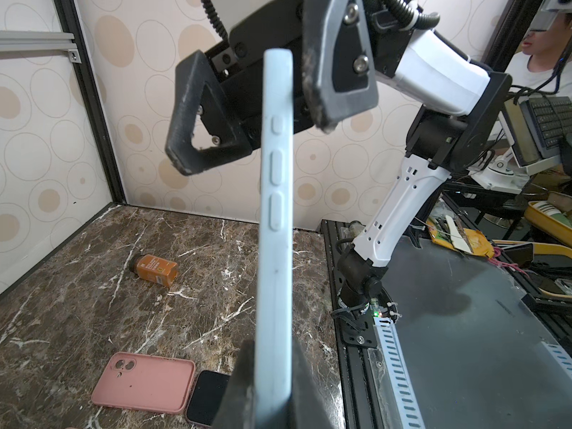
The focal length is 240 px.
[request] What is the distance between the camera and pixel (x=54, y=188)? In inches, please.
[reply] 23.4 inches
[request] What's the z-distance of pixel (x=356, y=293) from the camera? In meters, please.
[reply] 0.513 meters
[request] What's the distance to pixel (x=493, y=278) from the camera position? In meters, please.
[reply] 0.714 meters
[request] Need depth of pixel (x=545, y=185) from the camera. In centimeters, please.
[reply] 135.7 centimeters
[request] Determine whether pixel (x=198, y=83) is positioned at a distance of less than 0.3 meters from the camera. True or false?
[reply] True
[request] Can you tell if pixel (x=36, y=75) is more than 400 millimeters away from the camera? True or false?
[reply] True
